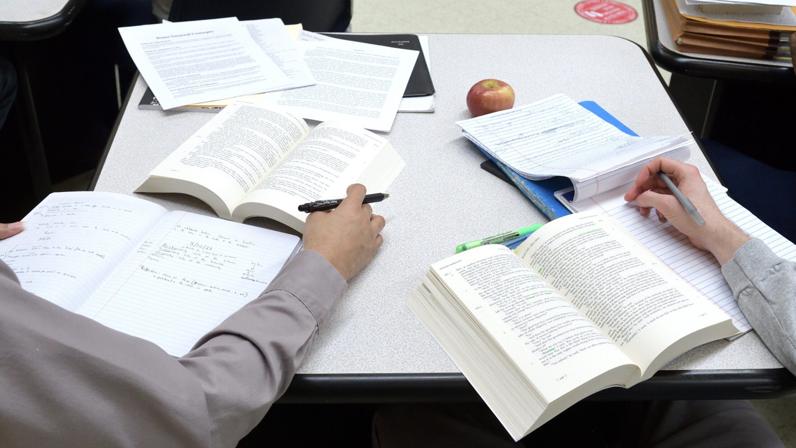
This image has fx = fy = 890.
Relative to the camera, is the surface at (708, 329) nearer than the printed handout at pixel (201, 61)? Yes
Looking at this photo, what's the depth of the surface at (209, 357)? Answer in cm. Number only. 85.4
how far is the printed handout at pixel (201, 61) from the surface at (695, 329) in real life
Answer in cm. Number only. 80.9
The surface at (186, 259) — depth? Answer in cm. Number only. 99.4
